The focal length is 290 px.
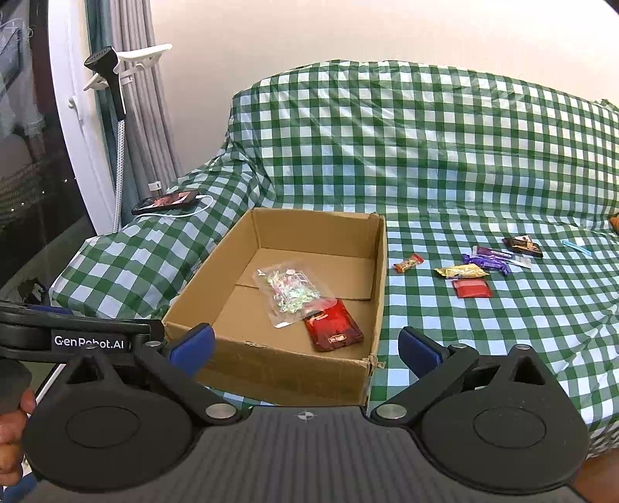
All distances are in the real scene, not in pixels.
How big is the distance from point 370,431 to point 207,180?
73.3 centimetres

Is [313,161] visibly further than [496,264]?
Yes

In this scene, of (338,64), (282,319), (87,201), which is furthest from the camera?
(87,201)

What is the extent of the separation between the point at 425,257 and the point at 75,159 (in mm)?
1272

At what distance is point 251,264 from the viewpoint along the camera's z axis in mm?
593

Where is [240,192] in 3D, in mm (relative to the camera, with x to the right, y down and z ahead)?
(-170, -171, 713)

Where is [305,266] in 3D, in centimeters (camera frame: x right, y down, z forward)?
(-0.3, 1.5, 57.6)

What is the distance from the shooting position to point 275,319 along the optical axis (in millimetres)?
463

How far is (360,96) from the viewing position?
687 mm

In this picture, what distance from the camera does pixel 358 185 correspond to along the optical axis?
78.2 cm

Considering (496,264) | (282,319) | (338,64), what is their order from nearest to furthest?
1. (282,319)
2. (496,264)
3. (338,64)

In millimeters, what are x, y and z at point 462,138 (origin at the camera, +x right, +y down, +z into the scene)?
(429, -331, 662)

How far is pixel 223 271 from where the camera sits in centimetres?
49.9

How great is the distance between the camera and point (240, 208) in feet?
2.274

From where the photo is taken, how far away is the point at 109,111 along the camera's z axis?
2.391 feet

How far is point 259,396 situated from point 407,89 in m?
0.783

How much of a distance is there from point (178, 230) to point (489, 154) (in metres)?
0.810

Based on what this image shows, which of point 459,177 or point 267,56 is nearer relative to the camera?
point 459,177

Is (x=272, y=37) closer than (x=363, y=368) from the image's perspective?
No

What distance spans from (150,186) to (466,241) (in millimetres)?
993

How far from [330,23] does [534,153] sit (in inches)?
29.10

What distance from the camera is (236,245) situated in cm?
54.1

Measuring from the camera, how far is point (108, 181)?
0.950 meters
